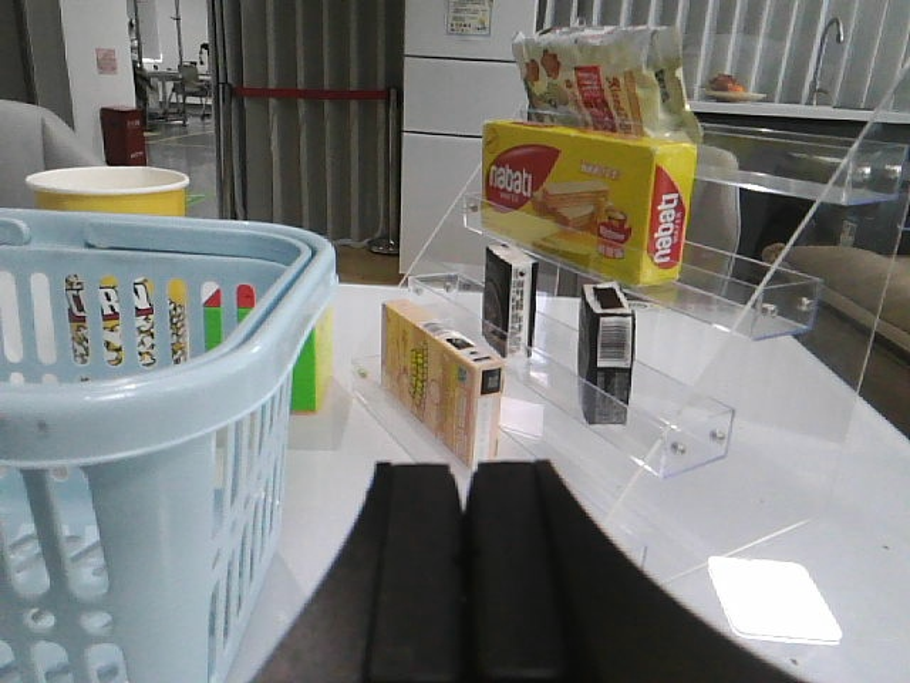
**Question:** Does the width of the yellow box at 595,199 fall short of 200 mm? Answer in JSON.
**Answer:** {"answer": true}

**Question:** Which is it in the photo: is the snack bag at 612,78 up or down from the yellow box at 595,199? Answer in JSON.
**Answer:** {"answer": "up"}

